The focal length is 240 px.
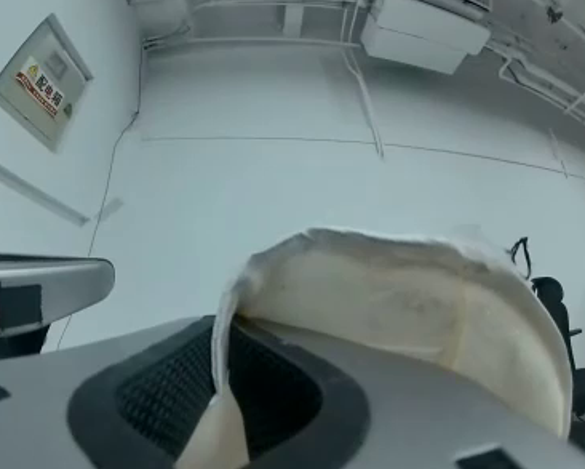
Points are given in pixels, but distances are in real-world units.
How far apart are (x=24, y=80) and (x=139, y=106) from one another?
3.055 feet

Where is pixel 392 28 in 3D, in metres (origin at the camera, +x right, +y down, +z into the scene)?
(0.757, -1.321, 1.304)

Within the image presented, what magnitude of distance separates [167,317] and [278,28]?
221.3cm

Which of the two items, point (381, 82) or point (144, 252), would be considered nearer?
point (144, 252)

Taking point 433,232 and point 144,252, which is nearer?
point 144,252

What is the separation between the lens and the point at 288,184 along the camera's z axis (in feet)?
4.419

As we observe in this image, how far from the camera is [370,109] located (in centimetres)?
156.4

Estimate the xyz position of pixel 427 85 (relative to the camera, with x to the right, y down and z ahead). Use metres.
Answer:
(1.190, -1.170, 1.773)

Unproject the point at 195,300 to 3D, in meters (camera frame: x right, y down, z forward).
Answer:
(-0.459, 0.334, 1.115)

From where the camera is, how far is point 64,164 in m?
0.758

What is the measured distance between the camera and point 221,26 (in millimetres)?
1453

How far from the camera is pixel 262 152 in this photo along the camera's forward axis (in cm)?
137.3

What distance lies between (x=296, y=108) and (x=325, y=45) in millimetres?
714

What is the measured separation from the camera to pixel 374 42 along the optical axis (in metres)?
1.419

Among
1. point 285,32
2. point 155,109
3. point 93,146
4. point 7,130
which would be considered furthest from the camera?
point 285,32

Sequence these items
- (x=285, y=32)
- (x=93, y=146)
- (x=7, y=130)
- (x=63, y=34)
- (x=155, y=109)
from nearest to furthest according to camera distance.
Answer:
(x=7, y=130) → (x=63, y=34) → (x=93, y=146) → (x=155, y=109) → (x=285, y=32)

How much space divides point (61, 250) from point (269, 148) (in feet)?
4.212

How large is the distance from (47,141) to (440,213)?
2.131 meters

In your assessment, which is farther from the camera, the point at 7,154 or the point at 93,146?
the point at 93,146

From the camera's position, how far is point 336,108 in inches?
60.83

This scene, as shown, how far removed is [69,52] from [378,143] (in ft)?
6.020

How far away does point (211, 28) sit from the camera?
1.429 m

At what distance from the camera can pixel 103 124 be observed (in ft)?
3.269
